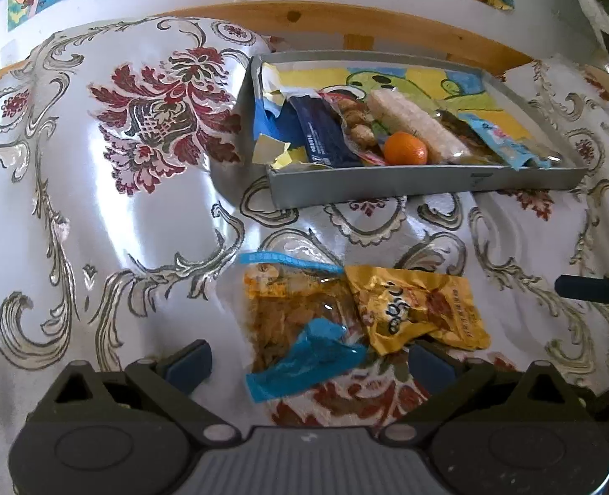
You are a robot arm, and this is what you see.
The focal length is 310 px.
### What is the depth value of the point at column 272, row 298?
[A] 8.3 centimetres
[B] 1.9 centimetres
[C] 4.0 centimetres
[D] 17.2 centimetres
[D] 17.2 centimetres

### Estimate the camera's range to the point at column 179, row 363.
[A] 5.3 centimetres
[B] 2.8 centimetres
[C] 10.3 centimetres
[C] 10.3 centimetres

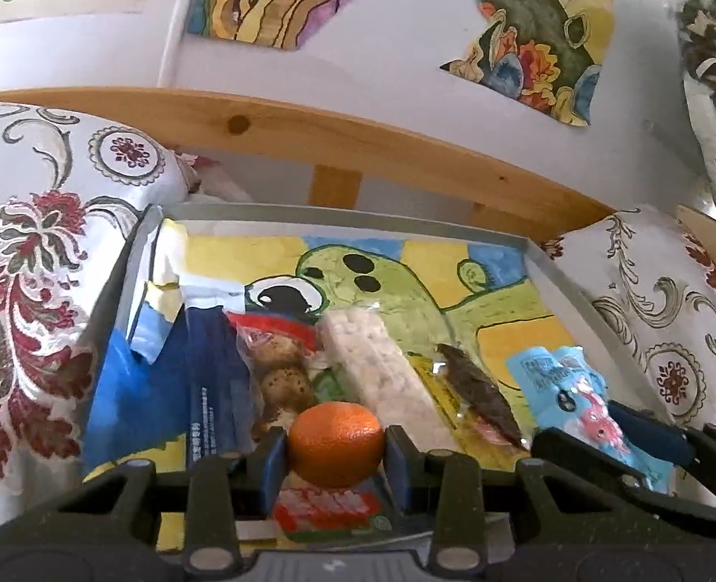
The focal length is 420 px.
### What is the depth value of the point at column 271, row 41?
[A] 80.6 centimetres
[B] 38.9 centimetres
[B] 38.9 centimetres

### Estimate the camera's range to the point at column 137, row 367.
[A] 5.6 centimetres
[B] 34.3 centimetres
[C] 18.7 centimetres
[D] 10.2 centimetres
[C] 18.7 centimetres

